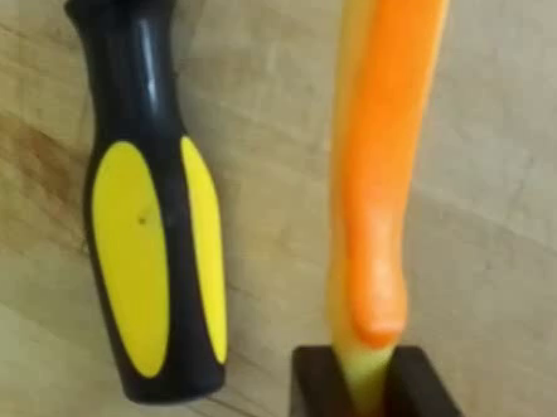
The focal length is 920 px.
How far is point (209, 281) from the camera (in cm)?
20.3
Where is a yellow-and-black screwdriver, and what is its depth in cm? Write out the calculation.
Location: (159, 234)
Opposite edges: (87, 167), (200, 152)
Size in pixels = √((200 - 87)² + (167 - 152)²) = 114 px
Real size ≈ 2.5 cm
Depth = focal length × real size / size in pixels = 920 × 2.5 / 114 = 20.2 cm
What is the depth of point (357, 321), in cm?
15.9
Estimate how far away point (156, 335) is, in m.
0.202
